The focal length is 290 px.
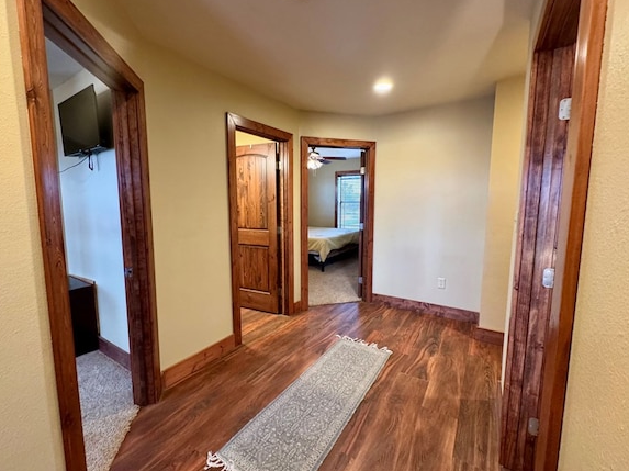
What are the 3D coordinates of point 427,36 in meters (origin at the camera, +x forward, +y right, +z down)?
(1.82, 0.70, -1.24)

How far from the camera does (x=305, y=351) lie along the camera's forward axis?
2.63 meters

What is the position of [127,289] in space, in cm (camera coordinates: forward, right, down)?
(185, -119, 34)

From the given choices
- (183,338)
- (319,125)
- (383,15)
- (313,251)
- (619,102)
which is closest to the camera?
(619,102)

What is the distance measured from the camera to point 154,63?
1870 mm

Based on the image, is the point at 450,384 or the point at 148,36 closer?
the point at 148,36

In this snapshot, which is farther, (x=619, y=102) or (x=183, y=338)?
(x=183, y=338)

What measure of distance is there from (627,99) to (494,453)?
183 cm

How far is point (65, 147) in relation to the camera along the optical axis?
226 centimetres

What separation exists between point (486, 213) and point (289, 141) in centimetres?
211

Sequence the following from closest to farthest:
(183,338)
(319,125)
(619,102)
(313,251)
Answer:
1. (619,102)
2. (183,338)
3. (319,125)
4. (313,251)

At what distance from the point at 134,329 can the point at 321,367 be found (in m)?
1.40

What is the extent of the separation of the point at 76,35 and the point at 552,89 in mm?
2012

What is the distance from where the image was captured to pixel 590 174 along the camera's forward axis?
0.61 meters

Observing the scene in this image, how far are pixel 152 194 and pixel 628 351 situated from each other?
213 cm

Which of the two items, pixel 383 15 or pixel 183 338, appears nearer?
pixel 383 15

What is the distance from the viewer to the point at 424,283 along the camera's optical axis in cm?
348

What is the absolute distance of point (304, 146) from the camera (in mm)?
3377

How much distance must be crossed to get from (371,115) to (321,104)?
2.40 ft

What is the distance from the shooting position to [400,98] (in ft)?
9.70

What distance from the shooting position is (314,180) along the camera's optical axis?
8052 millimetres

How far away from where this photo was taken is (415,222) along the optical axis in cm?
346

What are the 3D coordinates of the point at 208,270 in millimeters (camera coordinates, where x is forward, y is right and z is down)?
(2365, -867, 284)
